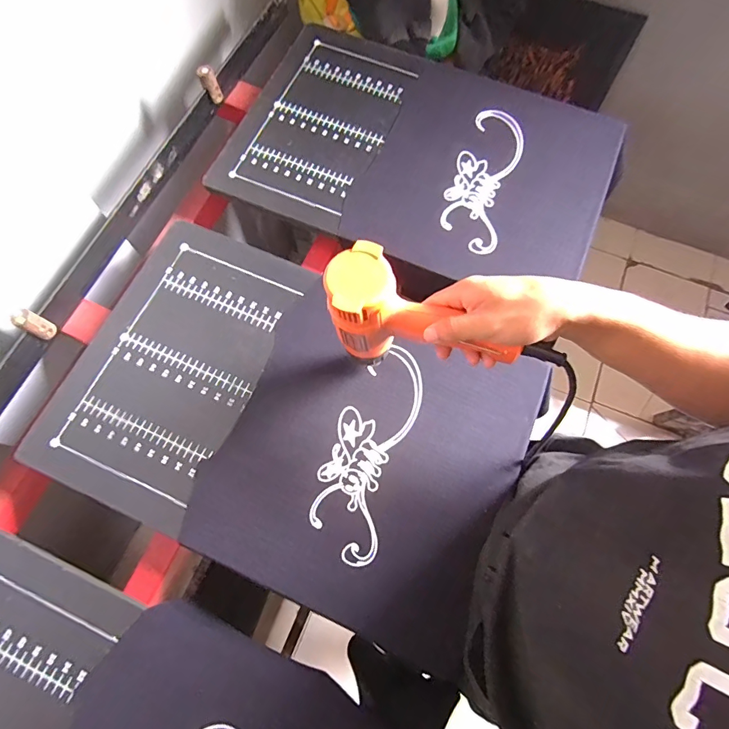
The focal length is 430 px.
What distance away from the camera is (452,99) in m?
0.77

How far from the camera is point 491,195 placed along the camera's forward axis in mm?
699

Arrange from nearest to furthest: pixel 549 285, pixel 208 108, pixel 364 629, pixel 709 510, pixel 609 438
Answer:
pixel 709 510 → pixel 549 285 → pixel 364 629 → pixel 208 108 → pixel 609 438

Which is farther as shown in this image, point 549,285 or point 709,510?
point 549,285

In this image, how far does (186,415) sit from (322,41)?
73.4 centimetres

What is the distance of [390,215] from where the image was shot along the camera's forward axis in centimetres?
67.8

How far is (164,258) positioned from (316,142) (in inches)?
12.51

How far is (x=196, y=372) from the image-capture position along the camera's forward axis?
59.1 cm

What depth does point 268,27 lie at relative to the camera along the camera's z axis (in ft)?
2.67

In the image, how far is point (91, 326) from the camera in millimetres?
631

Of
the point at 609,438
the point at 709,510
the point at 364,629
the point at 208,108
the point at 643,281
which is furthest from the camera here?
the point at 643,281

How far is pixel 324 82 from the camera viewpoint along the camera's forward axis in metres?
0.77

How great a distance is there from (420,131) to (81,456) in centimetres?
72.2

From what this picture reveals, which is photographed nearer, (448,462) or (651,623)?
(651,623)

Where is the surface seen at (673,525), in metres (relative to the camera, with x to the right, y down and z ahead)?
(0.196, 0.103, 0.277)

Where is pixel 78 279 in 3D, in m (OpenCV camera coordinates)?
(-0.419, -0.125, 0.631)

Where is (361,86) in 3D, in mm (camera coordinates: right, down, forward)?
(-5, -495, 766)

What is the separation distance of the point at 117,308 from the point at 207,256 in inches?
5.80

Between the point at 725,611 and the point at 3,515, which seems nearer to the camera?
the point at 725,611

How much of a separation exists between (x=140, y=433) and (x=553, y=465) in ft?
1.72

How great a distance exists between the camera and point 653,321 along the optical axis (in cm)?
35.8

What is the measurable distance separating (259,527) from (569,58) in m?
1.57

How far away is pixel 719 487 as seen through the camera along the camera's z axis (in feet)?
0.83
